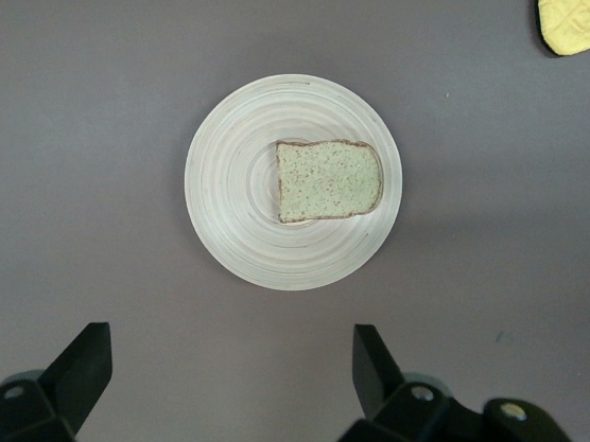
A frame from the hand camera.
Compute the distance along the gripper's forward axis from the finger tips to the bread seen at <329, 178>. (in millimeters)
419 millimeters
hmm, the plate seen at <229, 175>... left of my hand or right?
left
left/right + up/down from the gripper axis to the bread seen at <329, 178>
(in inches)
right: 4.3 inches, up: 1.8 inches
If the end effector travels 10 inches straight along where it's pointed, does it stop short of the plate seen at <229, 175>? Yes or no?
yes
